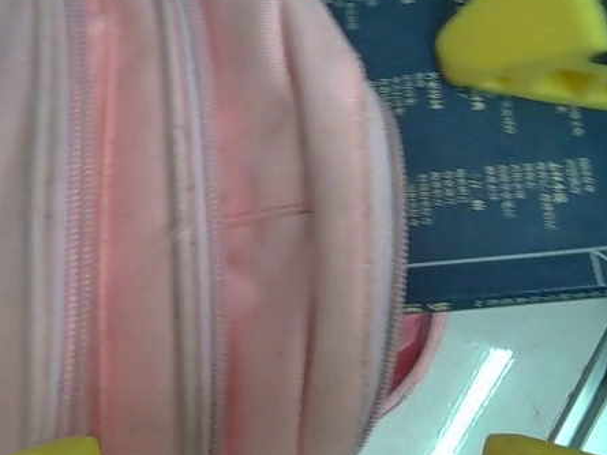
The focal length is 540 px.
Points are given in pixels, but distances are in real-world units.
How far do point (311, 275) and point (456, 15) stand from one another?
0.080 metres

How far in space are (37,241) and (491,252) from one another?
109mm

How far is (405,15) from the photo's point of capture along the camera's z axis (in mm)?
155

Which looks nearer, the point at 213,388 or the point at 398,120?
the point at 213,388

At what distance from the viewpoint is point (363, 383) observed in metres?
0.120

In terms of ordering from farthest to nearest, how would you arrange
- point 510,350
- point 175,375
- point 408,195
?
point 510,350
point 408,195
point 175,375

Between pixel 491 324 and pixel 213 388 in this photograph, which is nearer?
pixel 213 388

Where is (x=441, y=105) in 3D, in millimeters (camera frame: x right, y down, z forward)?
(37, -32, 147)

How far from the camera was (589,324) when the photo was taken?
38.3 cm

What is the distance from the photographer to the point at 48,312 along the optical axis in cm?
11.6

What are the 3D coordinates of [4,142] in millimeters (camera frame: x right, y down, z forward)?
(-71, -20, 126)

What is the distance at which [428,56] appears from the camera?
0.495ft

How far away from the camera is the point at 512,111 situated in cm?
14.3

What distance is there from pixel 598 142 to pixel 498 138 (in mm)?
24

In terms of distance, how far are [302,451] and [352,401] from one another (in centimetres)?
1.8

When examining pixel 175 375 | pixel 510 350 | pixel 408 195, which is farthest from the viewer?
pixel 510 350

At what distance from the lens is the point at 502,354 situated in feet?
1.211

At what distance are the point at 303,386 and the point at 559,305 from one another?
0.320 metres

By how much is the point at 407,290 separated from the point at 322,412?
0.126 ft

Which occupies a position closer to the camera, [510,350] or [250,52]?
[250,52]

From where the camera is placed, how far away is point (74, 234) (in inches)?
4.84

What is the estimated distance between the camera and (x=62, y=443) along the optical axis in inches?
3.29

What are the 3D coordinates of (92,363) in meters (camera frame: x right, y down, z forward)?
(-0.049, 0.031, 0.121)
